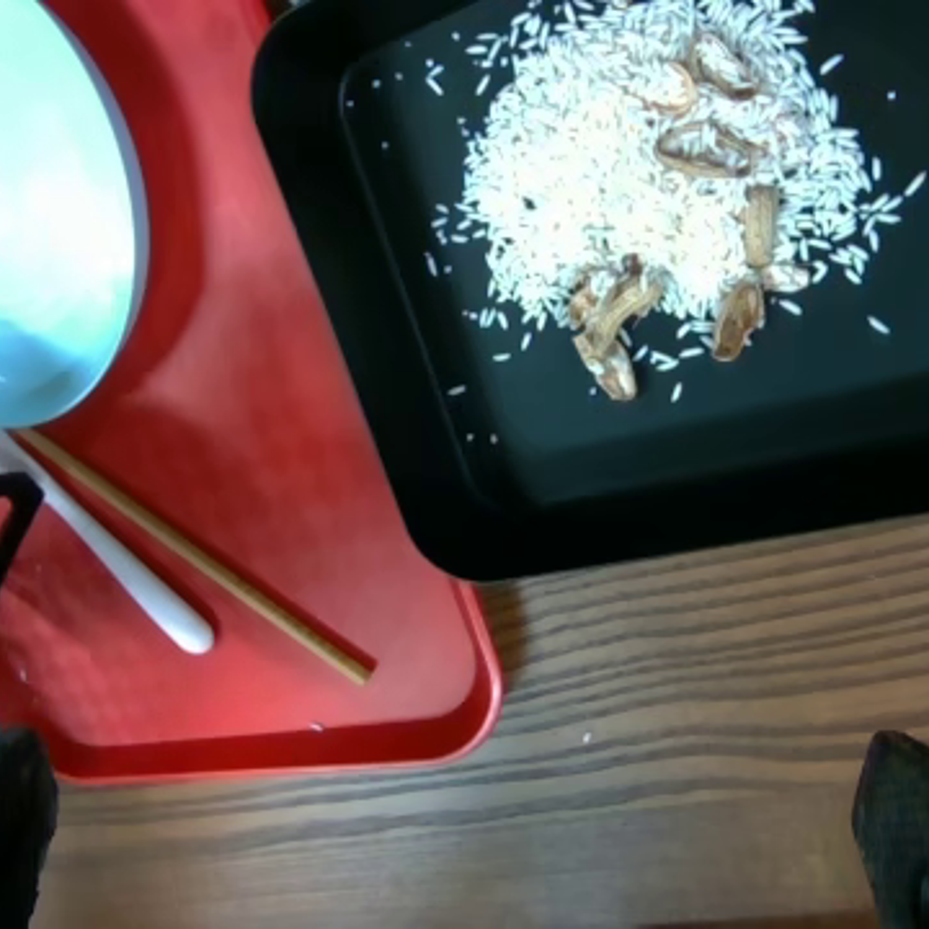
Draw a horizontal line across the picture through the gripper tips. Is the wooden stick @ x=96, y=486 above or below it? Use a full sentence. In the picture, the wooden stick @ x=96, y=486 is above the gripper tips.
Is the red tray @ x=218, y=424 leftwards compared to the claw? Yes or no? yes
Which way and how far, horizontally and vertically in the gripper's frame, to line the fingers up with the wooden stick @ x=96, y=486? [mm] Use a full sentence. In the end effector's frame, pointing the fingers straight at the wooden stick @ x=96, y=486 calls for a shift of 161 millimetres left and 93 millimetres down.
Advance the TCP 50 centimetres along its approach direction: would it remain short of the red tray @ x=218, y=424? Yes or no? no
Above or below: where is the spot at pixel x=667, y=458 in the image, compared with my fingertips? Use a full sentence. In the image, the spot at pixel x=667, y=458 is above the fingertips.
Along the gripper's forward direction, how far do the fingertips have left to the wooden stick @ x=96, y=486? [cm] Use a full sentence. Along the gripper's pointing direction, the wooden stick @ x=96, y=486 lies ahead of the fingertips by 26.1 centimetres.
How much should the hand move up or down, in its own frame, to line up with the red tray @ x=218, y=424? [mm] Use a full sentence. For the arm to point straight at the red tray @ x=218, y=424, its up/down shift in gripper coordinates is 58 millimetres down.
